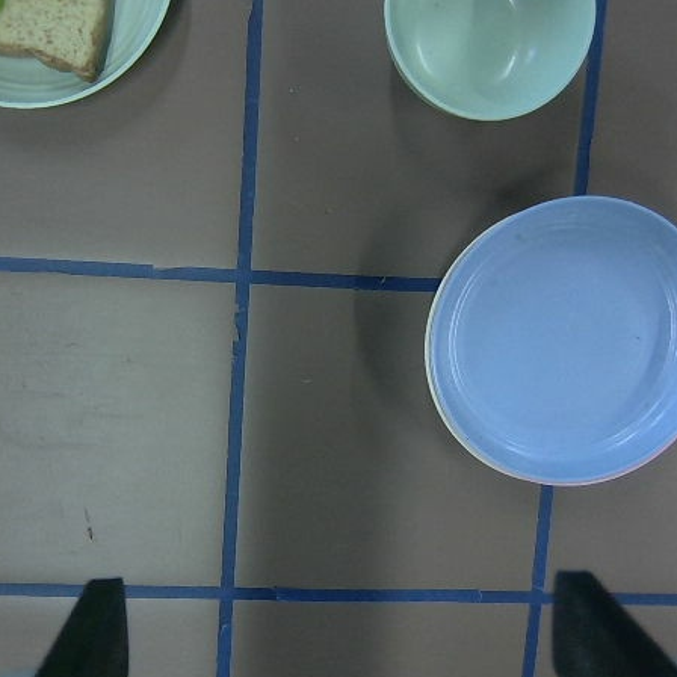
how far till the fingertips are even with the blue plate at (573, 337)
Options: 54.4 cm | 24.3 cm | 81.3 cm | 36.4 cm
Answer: 36.4 cm
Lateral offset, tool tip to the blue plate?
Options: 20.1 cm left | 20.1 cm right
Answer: 20.1 cm right
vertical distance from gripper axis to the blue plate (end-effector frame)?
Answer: 1.8 cm up
